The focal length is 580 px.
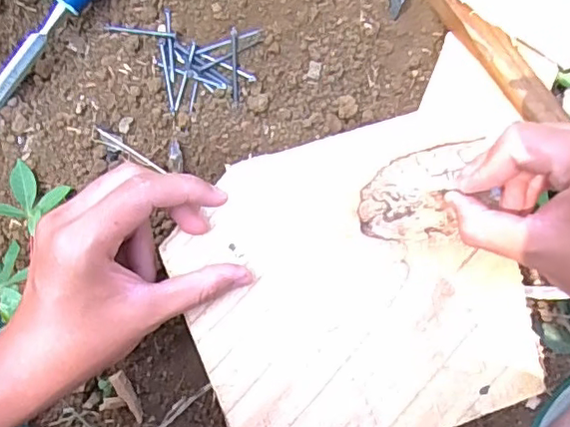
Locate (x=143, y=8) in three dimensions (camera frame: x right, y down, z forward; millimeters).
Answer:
(-96, -139, 387)

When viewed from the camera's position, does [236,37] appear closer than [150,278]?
No

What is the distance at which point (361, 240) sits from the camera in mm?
352

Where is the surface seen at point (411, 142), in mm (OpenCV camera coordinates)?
(77, -44, 356)

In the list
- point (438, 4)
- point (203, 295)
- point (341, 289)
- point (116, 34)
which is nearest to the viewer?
point (203, 295)

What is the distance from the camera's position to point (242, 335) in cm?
34.3

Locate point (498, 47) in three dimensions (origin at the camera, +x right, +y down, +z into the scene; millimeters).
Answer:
(154, -120, 425)

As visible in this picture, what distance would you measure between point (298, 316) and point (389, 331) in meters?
0.059

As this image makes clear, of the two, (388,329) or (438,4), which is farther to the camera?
(438,4)

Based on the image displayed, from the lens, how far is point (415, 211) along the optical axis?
14.09 inches

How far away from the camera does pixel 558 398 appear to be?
455 millimetres

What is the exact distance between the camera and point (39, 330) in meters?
0.290

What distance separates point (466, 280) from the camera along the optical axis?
36.7 centimetres

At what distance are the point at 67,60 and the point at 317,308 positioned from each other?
246 mm

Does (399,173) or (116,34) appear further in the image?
(116,34)

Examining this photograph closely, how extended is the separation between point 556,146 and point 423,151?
92mm

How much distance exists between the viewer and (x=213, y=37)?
0.388 m

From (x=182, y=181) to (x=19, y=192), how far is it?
0.498 feet

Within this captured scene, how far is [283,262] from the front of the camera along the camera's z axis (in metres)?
0.345

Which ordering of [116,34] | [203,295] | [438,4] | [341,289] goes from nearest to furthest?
[203,295] < [341,289] < [116,34] < [438,4]

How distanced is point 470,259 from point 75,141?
0.884 feet

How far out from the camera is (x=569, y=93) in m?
0.480

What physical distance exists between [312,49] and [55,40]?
0.181m
